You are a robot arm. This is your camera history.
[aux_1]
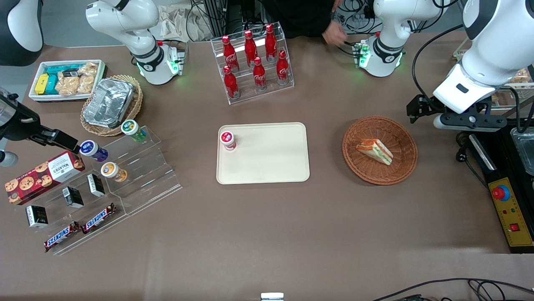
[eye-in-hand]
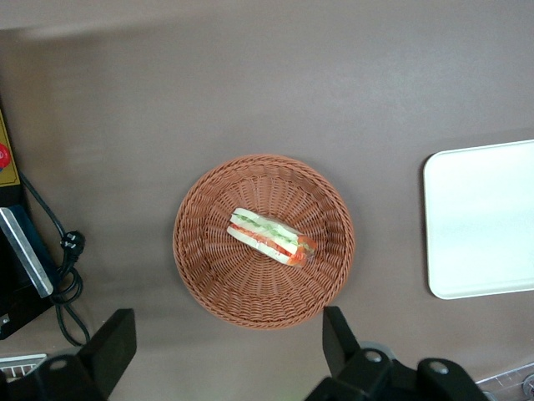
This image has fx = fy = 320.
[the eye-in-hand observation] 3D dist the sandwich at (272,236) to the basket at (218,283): 17.0 cm
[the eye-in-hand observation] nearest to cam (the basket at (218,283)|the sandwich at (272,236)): The sandwich
